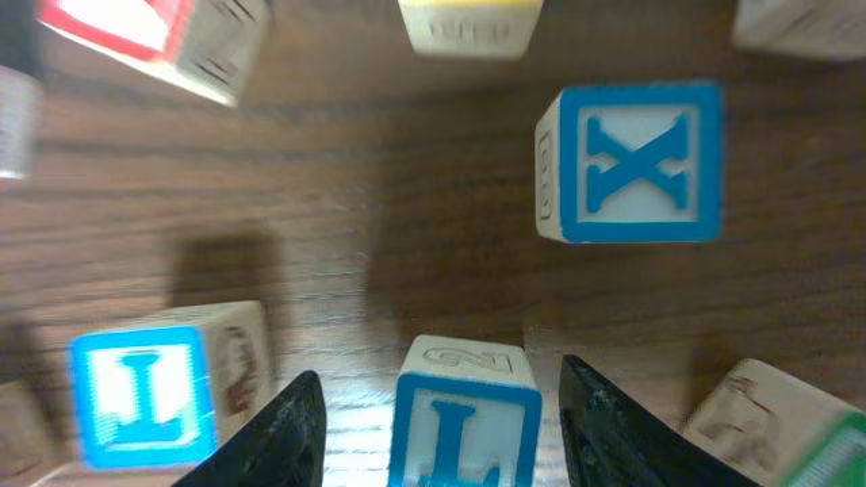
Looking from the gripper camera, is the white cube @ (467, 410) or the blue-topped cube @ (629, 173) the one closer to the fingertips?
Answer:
white cube
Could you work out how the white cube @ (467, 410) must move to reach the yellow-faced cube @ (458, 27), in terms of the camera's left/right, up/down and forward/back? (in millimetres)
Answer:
left by 1, then up by 82, then forward by 10
